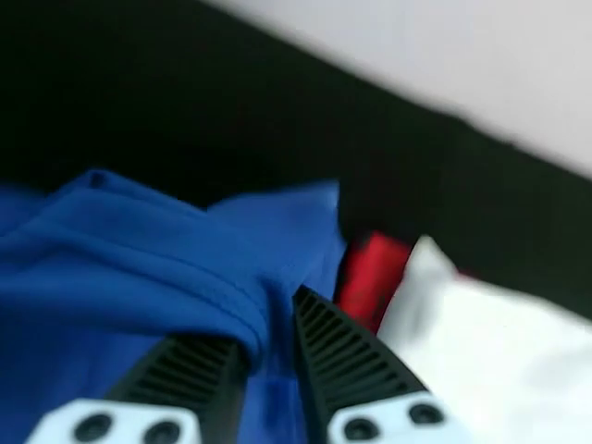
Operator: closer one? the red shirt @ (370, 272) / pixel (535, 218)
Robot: the red shirt @ (370, 272)
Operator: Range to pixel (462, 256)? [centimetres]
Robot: approximately 27.1 cm
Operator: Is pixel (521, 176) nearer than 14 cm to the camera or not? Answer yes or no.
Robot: no
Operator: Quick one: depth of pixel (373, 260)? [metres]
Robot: approximately 0.244 m
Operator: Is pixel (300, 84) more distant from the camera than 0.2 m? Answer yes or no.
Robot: yes
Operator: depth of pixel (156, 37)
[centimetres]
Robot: approximately 27.2 cm
